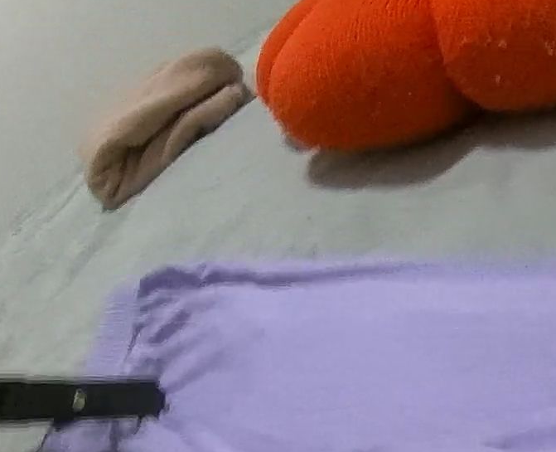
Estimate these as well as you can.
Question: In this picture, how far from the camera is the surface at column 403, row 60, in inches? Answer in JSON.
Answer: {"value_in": 11.7}

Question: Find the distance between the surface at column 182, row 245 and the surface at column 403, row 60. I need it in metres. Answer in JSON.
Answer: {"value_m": 0.211}

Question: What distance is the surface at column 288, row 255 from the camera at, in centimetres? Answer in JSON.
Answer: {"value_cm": 32.6}

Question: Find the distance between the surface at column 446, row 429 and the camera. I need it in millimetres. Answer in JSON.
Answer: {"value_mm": 147}

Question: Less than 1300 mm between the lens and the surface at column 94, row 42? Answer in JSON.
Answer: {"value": false}

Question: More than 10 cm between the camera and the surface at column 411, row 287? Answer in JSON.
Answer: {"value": true}

